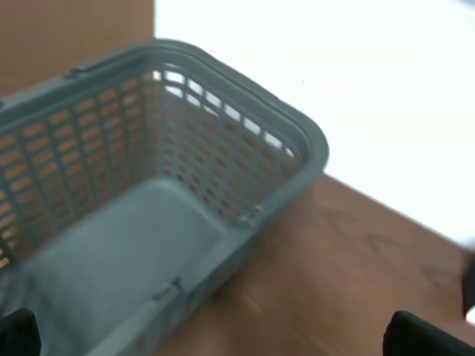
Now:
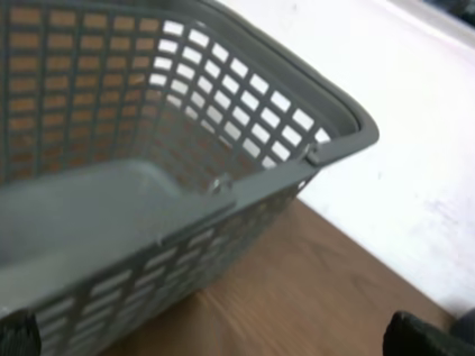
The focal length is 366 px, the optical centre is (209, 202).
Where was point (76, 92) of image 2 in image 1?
[88, 156]
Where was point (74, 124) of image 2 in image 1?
[94, 177]
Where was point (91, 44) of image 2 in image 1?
[87, 120]
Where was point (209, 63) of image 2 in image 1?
[189, 96]
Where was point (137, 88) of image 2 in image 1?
[137, 130]
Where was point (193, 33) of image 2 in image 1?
[168, 73]
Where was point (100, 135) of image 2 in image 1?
[118, 174]
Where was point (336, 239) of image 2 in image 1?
[351, 202]
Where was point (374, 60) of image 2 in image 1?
[353, 33]
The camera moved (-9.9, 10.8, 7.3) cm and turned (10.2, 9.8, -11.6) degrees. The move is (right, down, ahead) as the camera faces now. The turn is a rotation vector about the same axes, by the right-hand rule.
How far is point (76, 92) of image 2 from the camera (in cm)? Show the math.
Same point in image 1: (88, 156)
Lens distortion: small
Without the rotation = (88, 156) rotated by (-10.2, -9.8, 11.6) degrees = (22, 189)
Disparity in y = 189 - 92 = 97 px
Pixels from centre = 189 - 202 = -13 px
Depth = (focal length * move down - pixels from centre * move ahead) / disparity = (366 * 10.8 - (-13) * 7.3) / 97 = (3952.8 - (-94.9)) / 97 = 4047.7 / 97 = 41.7 cm
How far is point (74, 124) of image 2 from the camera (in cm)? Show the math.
Same point in image 1: (94, 177)
Lens distortion: small
Without the rotation = (94, 177) rotated by (-10.2, -9.8, 11.6) degrees = (23, 212)
Disparity in y = 212 - 124 = 88 px
Pixels from centre = 212 - 202 = 10 px
Depth = (focal length * move down - pixels from centre * move ahead) / disparity = (366 * 10.8 - 10 * 7.3) / 88 = (3952.8 - 73) / 88 = 3879.8 / 88 = 44.1 cm
